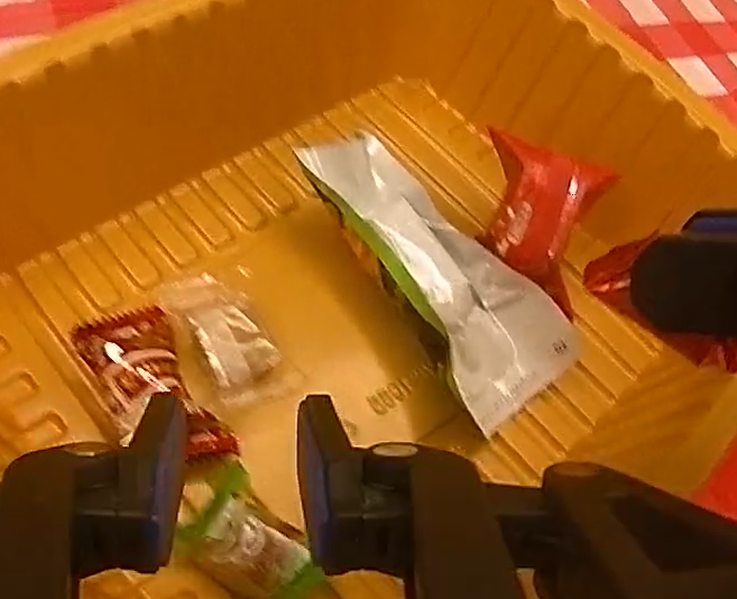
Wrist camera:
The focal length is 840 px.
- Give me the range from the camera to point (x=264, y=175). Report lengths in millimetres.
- About 302 millimetres
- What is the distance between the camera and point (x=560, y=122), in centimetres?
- About 32.1 centimetres
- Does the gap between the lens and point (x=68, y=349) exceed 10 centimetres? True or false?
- True
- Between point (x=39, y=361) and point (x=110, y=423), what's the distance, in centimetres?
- About 3.0 centimetres
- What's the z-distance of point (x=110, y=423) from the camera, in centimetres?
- About 23.5 centimetres
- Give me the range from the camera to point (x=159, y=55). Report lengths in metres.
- About 0.251 metres
